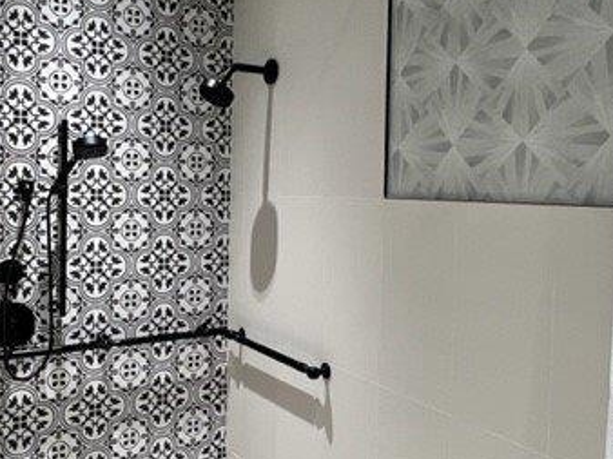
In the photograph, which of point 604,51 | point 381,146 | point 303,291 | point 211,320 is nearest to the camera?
point 604,51

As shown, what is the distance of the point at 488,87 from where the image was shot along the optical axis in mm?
1234

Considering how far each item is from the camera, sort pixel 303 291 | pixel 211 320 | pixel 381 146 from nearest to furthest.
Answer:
1. pixel 381 146
2. pixel 303 291
3. pixel 211 320

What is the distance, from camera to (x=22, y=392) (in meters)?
1.71

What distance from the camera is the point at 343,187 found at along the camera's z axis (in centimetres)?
158

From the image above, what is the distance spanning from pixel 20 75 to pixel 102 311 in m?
0.76

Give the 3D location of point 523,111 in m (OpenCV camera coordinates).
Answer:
(0.41, -0.23, 1.18)

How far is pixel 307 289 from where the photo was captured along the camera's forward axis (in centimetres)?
172

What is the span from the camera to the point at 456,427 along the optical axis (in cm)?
130

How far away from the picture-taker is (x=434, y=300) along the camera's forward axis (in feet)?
4.41

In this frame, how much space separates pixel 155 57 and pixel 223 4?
1.07ft

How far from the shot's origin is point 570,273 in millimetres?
1092

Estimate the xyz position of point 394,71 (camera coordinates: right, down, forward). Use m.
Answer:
(0.21, -0.38, 1.44)

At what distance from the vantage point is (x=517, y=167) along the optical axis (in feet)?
3.91

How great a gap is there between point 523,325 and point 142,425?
4.29 ft

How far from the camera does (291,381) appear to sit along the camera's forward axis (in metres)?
1.78

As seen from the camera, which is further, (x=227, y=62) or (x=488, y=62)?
(x=227, y=62)

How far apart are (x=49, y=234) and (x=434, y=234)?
108 centimetres

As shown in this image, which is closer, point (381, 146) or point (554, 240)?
point (554, 240)

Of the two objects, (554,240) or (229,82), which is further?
(229,82)

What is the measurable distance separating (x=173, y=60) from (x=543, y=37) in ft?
3.87

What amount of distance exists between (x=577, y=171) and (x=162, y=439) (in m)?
1.54

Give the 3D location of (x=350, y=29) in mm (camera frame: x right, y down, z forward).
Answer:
(114, -528, 1557)
